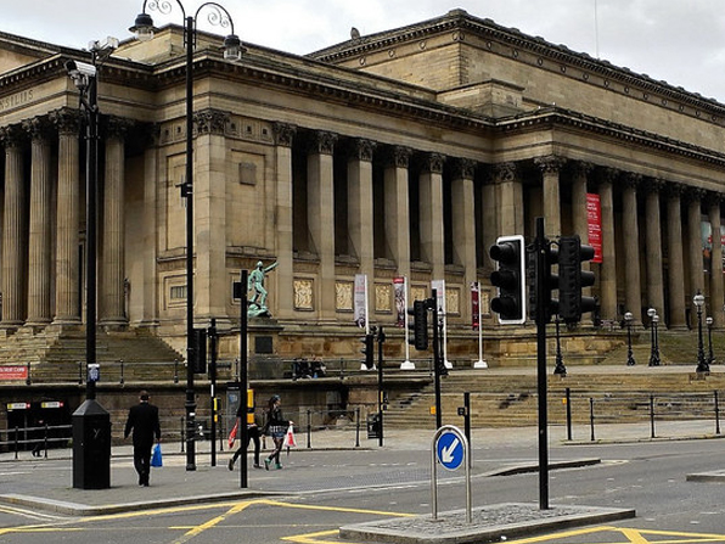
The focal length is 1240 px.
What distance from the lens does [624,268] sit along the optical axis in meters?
75.9

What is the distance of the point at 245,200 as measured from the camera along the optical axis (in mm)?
57078

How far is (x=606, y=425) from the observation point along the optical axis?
140 ft

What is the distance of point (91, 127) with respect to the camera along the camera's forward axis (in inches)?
1022

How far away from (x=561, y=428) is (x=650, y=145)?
37951mm

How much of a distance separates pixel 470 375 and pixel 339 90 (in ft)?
52.3

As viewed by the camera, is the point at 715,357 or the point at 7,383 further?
the point at 715,357

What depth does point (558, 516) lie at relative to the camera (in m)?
15.6

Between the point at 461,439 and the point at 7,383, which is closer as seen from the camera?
the point at 461,439

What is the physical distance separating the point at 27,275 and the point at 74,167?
8.42 metres

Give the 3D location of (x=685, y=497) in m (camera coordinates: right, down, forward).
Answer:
(4.88, 3.40, 18.62)

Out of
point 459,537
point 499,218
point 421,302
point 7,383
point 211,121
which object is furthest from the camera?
point 499,218

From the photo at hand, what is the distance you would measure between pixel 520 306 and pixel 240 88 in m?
42.3

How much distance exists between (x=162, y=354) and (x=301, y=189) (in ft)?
45.9

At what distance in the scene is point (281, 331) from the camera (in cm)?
5540

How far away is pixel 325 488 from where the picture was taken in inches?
914

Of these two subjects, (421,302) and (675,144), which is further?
(675,144)

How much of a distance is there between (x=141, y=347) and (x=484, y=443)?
2248 cm

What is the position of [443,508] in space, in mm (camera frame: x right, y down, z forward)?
(1183, 3446, 18129)

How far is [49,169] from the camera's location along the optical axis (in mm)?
57646

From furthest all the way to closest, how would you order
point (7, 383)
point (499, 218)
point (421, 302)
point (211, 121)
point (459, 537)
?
1. point (499, 218)
2. point (211, 121)
3. point (7, 383)
4. point (421, 302)
5. point (459, 537)

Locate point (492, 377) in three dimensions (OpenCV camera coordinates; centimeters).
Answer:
(549, 448, 5240)

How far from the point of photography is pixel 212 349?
110 ft
